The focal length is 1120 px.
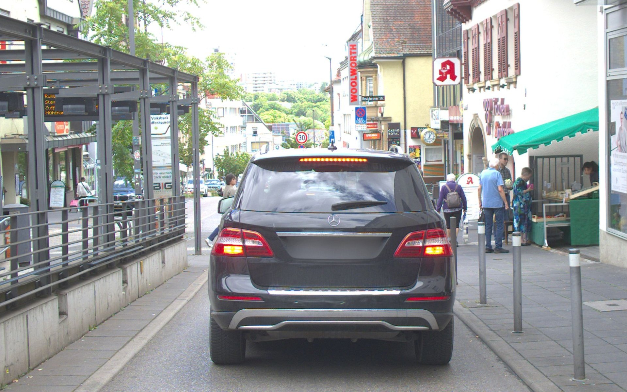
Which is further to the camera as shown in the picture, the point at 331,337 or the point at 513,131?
the point at 513,131

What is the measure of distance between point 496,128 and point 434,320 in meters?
21.2

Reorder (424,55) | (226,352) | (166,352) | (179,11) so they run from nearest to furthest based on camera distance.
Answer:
(226,352) → (166,352) → (179,11) → (424,55)

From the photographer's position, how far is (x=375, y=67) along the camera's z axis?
62090 millimetres

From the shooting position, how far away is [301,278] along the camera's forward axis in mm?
8023

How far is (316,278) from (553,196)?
52.3 ft

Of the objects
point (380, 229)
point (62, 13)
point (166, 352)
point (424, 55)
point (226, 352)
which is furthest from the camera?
point (424, 55)

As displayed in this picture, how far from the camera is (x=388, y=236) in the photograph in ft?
26.4

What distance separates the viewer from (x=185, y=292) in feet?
47.2

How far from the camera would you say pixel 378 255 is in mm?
8023

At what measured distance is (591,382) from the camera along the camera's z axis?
7.96 metres

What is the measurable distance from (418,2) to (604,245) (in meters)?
41.3

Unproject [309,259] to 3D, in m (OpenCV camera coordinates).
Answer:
(-0.01, 0.49, 8.14)

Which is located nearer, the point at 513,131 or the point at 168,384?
the point at 168,384

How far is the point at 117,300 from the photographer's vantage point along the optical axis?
11578 millimetres

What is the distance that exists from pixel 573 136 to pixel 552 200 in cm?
310

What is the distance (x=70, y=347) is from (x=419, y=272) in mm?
3278

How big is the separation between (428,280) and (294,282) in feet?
3.23

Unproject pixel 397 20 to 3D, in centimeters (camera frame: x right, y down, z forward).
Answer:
(460, -912, 5994)

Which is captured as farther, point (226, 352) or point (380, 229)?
point (226, 352)

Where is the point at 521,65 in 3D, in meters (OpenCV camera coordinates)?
(4.75, -2.84, 25.28)

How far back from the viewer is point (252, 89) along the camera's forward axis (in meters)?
26.5

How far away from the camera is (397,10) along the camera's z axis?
60.2 m
